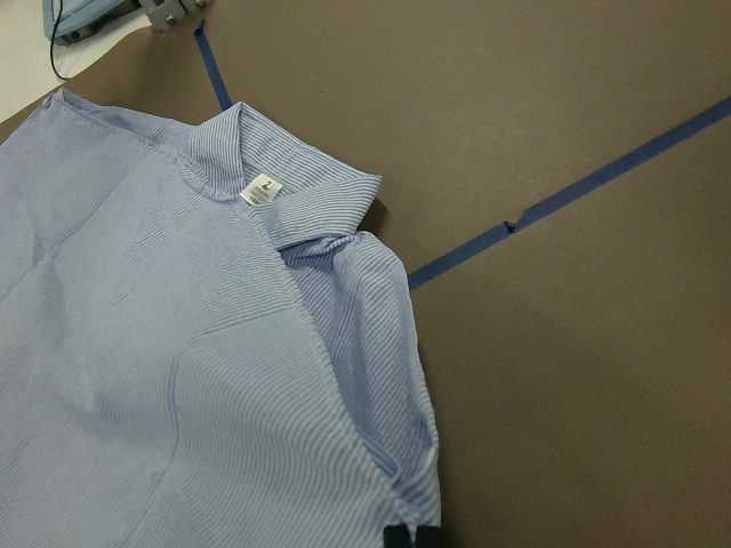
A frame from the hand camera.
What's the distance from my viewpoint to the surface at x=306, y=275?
12.7 inches

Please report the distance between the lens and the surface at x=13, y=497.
12.4 inches

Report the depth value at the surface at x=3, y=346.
15.0 inches

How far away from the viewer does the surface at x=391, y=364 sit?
10.2 inches

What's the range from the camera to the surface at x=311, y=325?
10.5 inches

